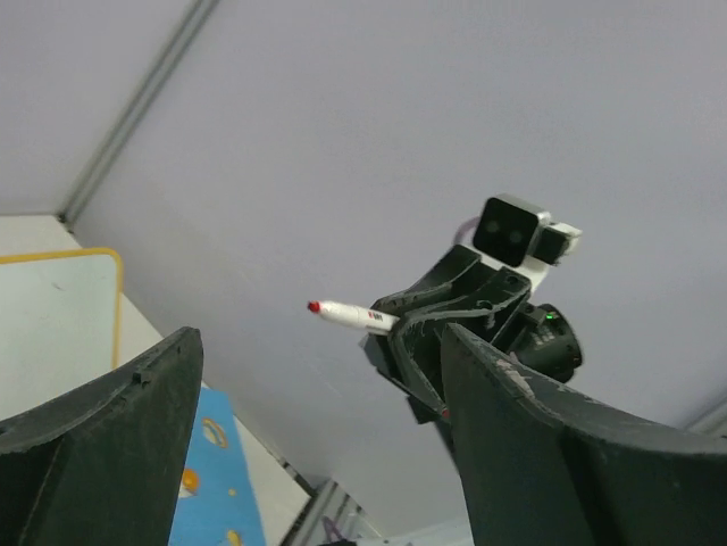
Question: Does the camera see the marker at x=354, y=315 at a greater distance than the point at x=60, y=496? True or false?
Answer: true

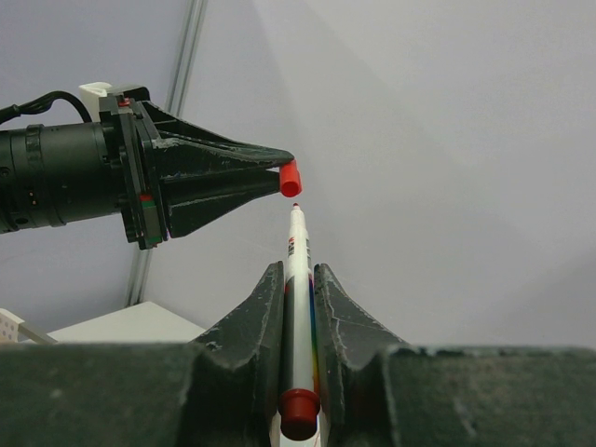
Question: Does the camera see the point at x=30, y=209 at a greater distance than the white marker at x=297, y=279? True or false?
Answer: true

